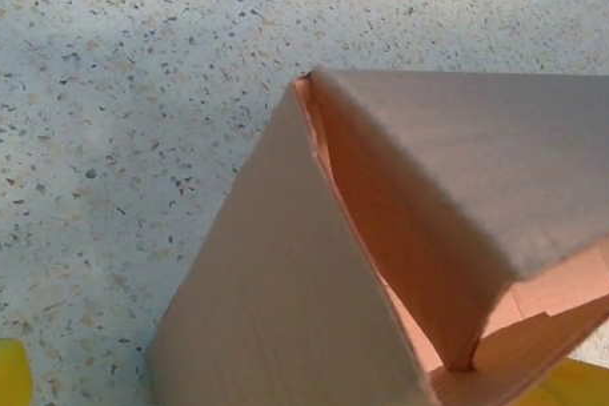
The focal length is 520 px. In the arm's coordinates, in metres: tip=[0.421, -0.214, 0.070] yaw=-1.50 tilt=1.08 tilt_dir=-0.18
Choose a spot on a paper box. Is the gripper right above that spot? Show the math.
Paper box: pixel (395, 352)
Where the gripper would land: (249, 368)
Gap right in the image ≈ -0.002 m
Gap up in the image ≈ -0.006 m (measured parallel to the ground, though from here the point appears above the landing spot)
Image right, in the arm's axes = (cos(yaw), sin(yaw)) = (cos(-1.50), sin(-1.50)) = (0.071, -0.997)
Image up, in the arm's axes = (-sin(yaw), cos(yaw)) = (0.997, 0.071)
Move = gap right × image right + gap up × image up = -0.002 × (0.071, -0.997) + (-0.006) × (0.997, 0.071) = (-0.006, 0.002) m
New position = tip + move = (0.421, -0.214) + (-0.006, 0.002) = (0.415, -0.212) m
Length of the move = √((-0.006)² + 0.002²) = 0.006 m
Lined up (within 0.02 m)? 0.006 < 0.02, so yes
